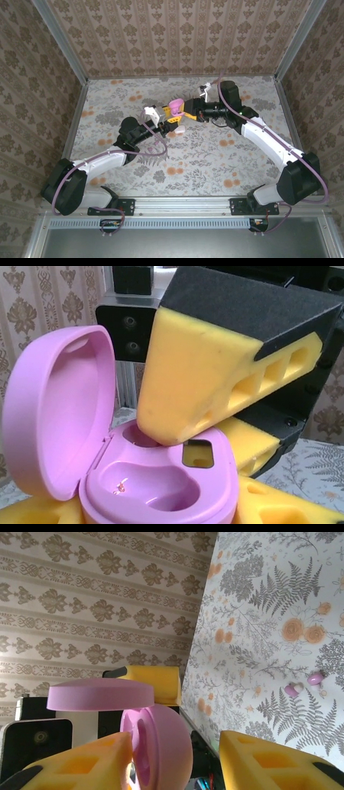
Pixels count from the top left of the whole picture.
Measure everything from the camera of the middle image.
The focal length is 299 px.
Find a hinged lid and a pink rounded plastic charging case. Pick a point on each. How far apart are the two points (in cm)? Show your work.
Hinged lid: pixel (59, 413), depth ~ 8.3 cm
Pink rounded plastic charging case: pixel (158, 497), depth ~ 7.5 cm
Gap in the image plane ~ 3.4 cm
Depth gap = 8.3 - 7.5 = 0.8 cm
Straight-line distance = sqrt(gap in the image plane**2 + depth gap**2) = sqrt(3.4**2 + 0.8**2) = 3.5 cm
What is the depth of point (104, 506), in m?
0.064
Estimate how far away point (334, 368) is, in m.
0.608
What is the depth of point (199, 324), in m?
0.085
